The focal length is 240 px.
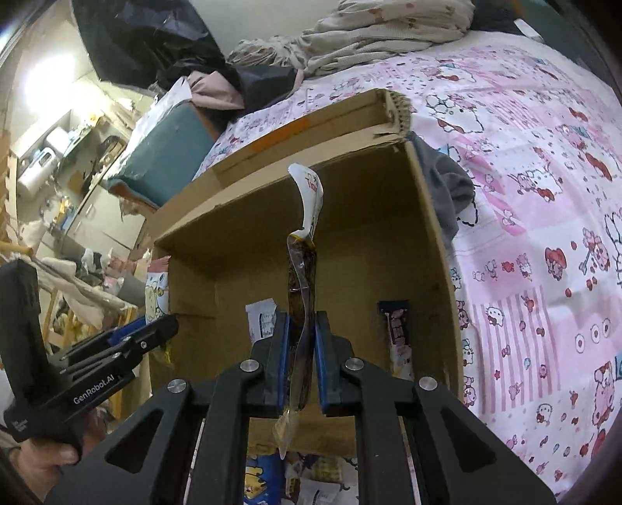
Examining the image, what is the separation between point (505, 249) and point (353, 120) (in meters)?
0.237

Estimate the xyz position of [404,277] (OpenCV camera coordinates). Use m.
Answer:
(0.091, 0.017, 0.198)

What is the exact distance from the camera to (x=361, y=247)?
226mm

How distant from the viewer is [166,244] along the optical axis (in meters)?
0.250

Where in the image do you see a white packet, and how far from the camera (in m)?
(261, 319), 0.254 m

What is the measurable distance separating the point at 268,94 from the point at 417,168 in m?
0.807

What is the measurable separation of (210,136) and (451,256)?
86.5cm

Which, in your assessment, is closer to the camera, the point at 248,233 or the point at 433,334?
the point at 433,334

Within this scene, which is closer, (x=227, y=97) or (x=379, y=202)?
(x=379, y=202)

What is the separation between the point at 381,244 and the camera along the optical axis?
21.5 centimetres

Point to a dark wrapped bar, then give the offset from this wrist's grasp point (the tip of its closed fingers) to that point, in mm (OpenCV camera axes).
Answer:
(397, 334), offset (80, 27, 53)

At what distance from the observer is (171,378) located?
0.722ft

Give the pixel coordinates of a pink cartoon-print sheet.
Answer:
(525,194)

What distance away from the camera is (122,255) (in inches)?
80.28

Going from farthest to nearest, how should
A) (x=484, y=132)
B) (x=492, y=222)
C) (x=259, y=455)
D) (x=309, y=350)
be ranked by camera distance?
(x=484, y=132), (x=492, y=222), (x=259, y=455), (x=309, y=350)

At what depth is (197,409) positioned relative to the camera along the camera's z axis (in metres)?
0.062

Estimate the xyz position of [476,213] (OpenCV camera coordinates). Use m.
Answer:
(0.187, -0.048, 0.203)

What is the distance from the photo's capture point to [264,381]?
0.074 meters

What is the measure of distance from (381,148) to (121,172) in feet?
1.885

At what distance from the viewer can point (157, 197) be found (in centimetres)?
51.1
